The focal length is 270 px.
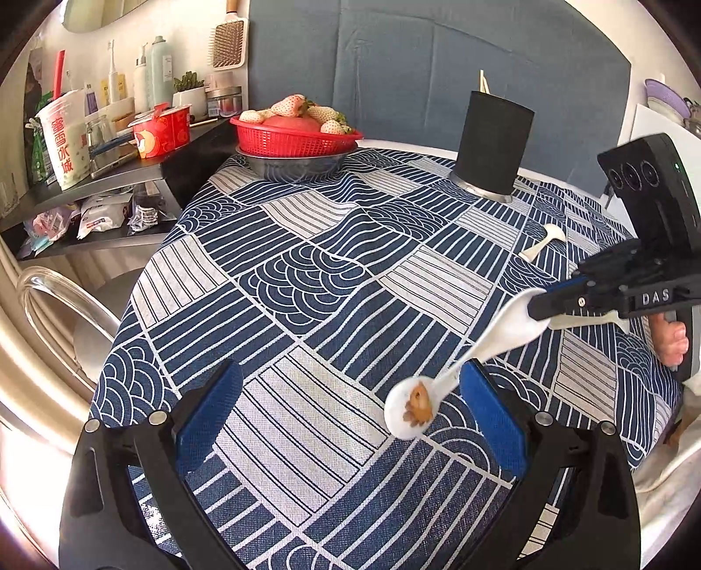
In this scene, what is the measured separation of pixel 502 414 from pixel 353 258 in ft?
0.52

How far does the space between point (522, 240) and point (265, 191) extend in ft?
1.02

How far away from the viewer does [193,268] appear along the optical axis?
0.606 ft

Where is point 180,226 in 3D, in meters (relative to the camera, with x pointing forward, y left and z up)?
(0.228, 0.169, 0.059)

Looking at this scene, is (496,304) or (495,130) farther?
(495,130)

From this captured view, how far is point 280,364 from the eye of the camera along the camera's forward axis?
137mm

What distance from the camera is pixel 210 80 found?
0.34 metres

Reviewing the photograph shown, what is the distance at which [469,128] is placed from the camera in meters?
0.33

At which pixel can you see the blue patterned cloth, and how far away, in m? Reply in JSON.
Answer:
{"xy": [306, 285], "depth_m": 0.183}

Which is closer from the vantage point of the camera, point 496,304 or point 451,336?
point 451,336

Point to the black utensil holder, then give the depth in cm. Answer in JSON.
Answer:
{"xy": [492, 148], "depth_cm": 31.3}

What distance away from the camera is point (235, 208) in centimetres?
25.9

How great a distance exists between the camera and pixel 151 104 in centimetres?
34.5

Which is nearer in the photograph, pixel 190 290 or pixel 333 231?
pixel 190 290

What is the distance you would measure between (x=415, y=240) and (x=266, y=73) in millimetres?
477

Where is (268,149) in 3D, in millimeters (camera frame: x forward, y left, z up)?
(264, 90, 151)

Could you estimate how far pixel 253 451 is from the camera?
0.328 feet

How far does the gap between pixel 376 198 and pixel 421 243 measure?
9.6 centimetres

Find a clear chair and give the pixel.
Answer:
(57, 316)

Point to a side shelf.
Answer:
(109, 175)

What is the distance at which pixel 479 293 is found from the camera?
193 millimetres
